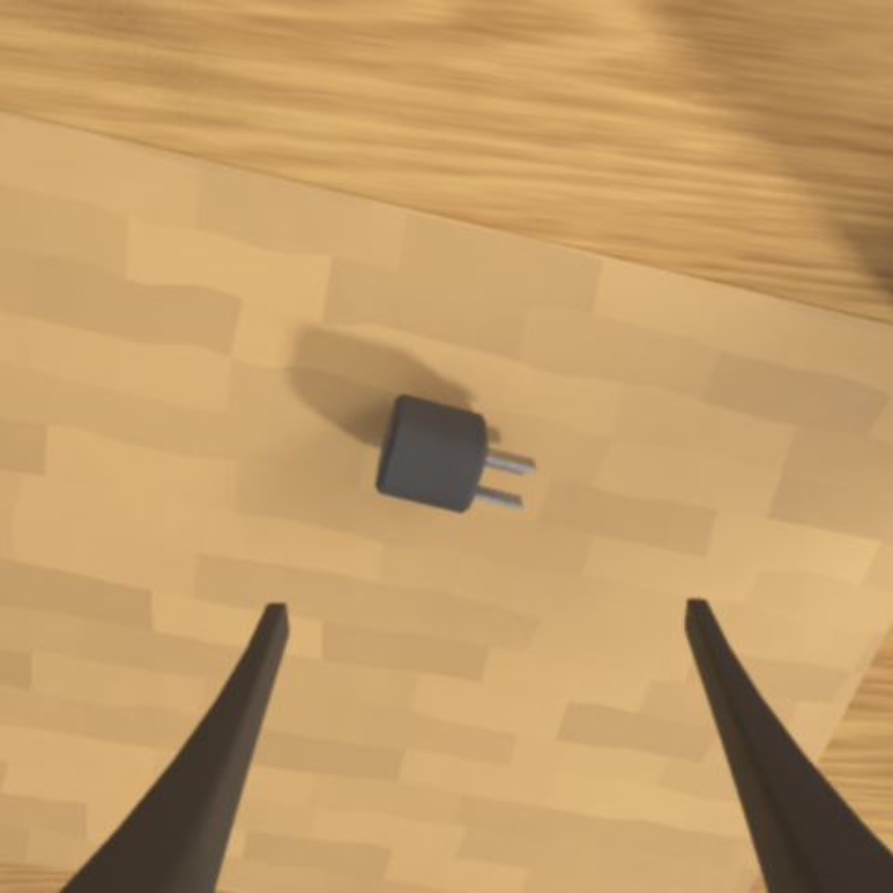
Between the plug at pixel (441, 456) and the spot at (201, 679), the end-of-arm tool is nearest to the plug at pixel (441, 456).
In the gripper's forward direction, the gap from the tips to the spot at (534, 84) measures 108 millimeters.
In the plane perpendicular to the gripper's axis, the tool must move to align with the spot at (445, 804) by 14 millimeters to the left and 167 millimeters down.
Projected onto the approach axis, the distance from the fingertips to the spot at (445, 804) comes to 100 millimeters.
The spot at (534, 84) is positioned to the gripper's right.
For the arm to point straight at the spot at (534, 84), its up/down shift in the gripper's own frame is 90 millimeters up.
